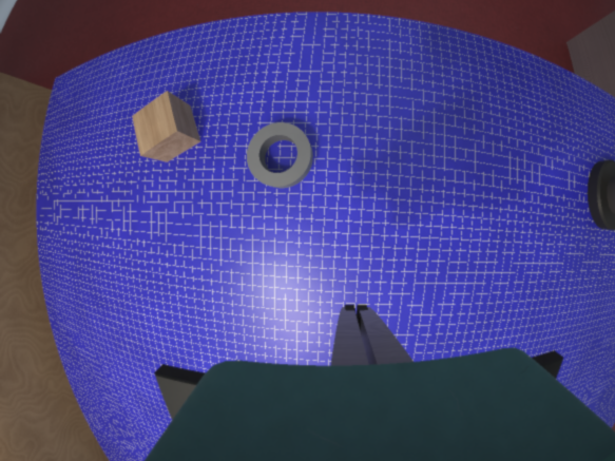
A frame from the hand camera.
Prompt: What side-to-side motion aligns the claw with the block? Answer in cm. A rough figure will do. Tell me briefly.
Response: About 15 centimetres to the left.

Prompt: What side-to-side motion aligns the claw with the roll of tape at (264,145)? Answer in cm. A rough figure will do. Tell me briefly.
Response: About 7 centimetres to the left.

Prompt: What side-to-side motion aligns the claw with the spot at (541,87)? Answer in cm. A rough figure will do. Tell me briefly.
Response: About 23 centimetres to the right.

